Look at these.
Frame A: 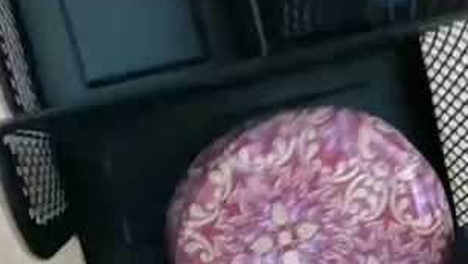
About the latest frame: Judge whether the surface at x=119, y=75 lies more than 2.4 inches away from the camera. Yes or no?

yes

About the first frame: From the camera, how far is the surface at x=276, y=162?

3.7 inches

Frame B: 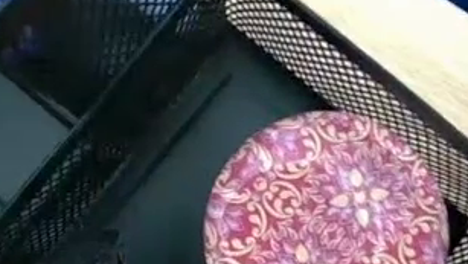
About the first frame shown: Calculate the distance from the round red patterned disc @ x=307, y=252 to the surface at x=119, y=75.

2.7 inches

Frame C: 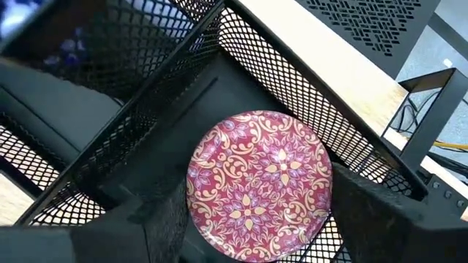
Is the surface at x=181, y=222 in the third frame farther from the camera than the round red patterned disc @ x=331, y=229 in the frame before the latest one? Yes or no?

no

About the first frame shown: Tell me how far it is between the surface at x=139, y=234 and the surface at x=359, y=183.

2.4 inches

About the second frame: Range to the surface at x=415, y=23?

6.7 inches

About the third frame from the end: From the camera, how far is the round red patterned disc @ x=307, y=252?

3.7 inches

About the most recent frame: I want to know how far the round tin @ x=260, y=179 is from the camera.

3.3 inches

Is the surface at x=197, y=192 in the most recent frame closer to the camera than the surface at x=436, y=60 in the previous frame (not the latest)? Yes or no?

yes

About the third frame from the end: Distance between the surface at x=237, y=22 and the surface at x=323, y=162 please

2.0 inches

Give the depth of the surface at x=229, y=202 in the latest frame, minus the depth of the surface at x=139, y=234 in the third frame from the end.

-1.7 inches

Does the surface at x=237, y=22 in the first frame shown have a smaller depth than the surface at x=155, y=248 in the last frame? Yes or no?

no

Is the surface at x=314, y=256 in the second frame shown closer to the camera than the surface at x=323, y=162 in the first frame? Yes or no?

no

